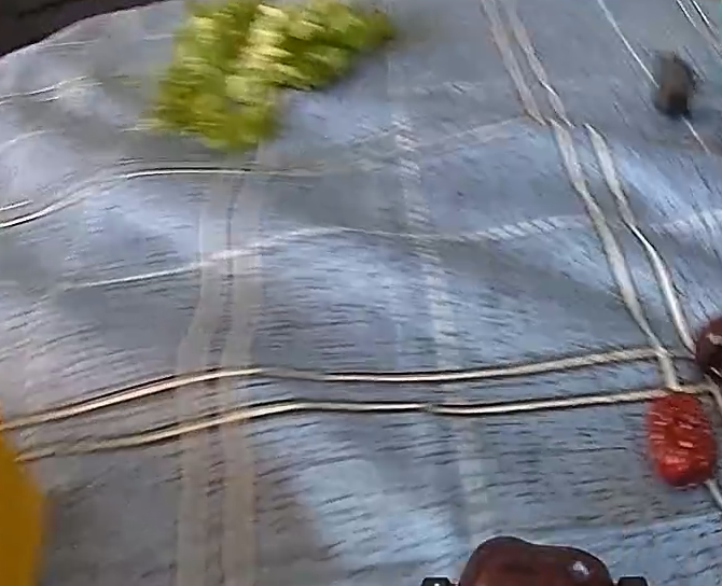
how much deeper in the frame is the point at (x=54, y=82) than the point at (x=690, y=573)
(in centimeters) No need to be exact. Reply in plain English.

Taking the point at (x=690, y=573) as the reference, the point at (x=54, y=82) is farther away by 31 cm.

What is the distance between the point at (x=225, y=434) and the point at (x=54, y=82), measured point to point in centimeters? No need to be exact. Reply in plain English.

From the point at (x=225, y=434) to the point at (x=54, y=82) it is 38 cm.

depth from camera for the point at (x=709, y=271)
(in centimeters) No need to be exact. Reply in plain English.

The point at (x=709, y=271) sits 23 cm from the camera.

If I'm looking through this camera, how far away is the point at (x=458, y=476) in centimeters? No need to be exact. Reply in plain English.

In camera coordinates, the point at (x=458, y=476) has a depth of 18 cm.

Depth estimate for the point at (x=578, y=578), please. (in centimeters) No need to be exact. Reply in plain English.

The point at (x=578, y=578) has a depth from the camera of 10 cm.

